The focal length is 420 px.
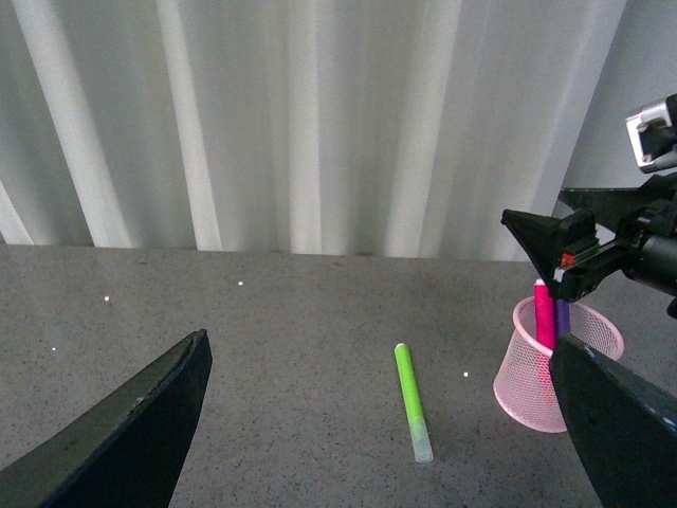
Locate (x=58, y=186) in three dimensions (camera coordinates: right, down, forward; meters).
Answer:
(-0.415, -0.109, 0.620)

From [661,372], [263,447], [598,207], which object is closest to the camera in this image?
[598,207]

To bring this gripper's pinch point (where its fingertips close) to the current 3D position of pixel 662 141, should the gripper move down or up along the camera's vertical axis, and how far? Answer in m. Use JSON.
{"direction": "up", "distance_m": 0.096}

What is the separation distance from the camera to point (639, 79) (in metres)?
0.524

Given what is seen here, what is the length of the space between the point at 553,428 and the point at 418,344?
157 millimetres

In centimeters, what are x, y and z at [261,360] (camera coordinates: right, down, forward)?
(-8.3, 10.8, 45.6)

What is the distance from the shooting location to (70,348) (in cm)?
45.8

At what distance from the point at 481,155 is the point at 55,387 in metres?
0.588

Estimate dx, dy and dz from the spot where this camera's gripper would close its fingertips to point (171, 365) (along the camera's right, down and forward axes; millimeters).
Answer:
(-42, -1, -19)

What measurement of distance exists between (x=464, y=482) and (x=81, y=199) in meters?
0.593

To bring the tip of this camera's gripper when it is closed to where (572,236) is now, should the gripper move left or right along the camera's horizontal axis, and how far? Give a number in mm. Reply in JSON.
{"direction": "right", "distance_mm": 152}

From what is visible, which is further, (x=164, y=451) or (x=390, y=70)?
(x=390, y=70)

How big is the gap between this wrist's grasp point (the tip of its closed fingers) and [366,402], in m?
0.336

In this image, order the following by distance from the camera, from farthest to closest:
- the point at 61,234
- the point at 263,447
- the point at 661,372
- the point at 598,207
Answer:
the point at 61,234 → the point at 661,372 → the point at 263,447 → the point at 598,207

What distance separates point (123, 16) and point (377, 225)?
1.393 ft

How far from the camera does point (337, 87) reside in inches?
20.13

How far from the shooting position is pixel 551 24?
491 millimetres

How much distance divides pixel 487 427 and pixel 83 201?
59.2 cm

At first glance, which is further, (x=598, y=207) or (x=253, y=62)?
(x=253, y=62)

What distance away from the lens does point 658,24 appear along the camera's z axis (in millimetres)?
493

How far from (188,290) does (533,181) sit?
0.496 m

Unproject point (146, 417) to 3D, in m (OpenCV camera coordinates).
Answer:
(-0.033, 0.027, 0.072)

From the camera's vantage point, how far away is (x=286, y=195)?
2.060ft

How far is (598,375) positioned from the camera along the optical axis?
0.271 feet

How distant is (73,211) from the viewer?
2.107 feet

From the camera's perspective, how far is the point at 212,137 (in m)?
0.539

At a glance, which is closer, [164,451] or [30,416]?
[164,451]
